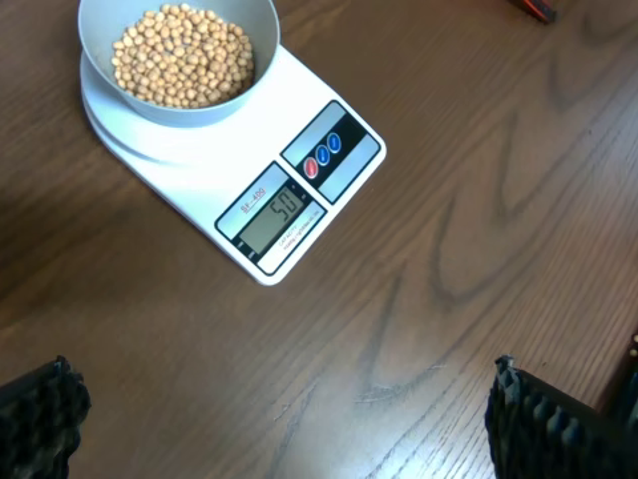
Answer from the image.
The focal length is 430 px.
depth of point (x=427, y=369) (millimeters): 331
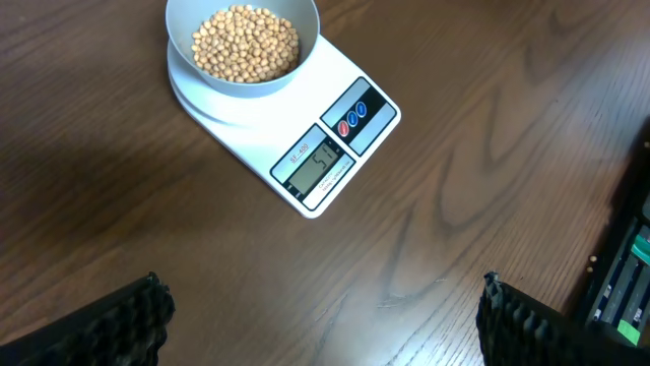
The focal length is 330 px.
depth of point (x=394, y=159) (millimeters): 349
